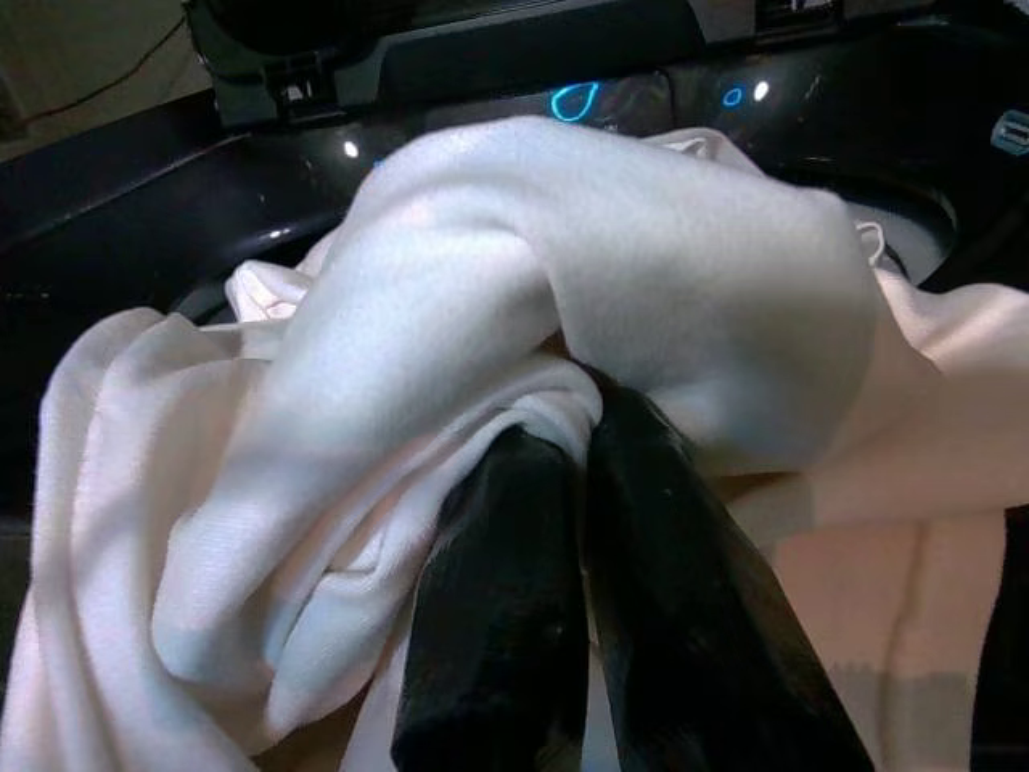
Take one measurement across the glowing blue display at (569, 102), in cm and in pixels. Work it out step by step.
Physical size ~ 2.8 cm
Edge pixels: (550, 102), (594, 102)
Size in the image = 594 - 550 = 44 px
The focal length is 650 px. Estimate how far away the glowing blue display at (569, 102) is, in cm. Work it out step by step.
Depth = focal length * physical size / size in the image = 650 * 2.8 / 44 = 41.4 cm
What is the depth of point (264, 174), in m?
0.477
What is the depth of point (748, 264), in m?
0.076
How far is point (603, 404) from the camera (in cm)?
8.3
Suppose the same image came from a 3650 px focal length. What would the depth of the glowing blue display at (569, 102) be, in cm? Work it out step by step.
Depth = focal length * physical size / size in the image = 3650 * 2.8 / 44 = 232.3 cm
